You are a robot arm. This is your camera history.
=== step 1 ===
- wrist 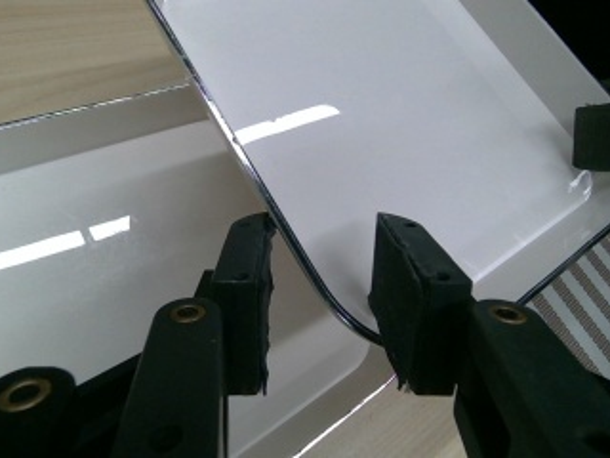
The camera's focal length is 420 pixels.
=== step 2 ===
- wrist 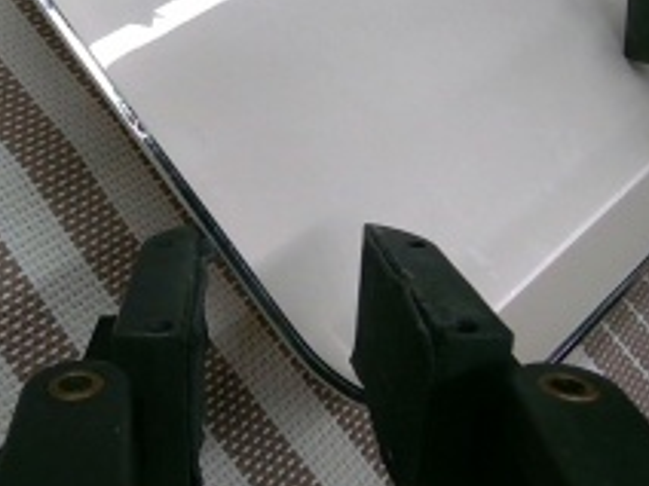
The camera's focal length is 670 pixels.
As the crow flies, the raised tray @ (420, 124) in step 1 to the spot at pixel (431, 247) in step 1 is 7.8cm.
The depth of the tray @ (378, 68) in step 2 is 14.6cm.
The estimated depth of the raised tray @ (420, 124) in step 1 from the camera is 14.8cm.
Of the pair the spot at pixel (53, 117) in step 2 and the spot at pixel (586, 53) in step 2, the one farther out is the spot at pixel (586, 53) in step 2.
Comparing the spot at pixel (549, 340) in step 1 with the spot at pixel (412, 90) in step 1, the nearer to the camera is the spot at pixel (549, 340) in step 1.
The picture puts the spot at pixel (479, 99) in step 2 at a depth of 15.9cm.
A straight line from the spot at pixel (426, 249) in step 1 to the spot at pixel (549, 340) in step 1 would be 2.7cm long.
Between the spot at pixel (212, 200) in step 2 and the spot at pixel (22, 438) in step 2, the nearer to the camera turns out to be the spot at pixel (22, 438) in step 2.
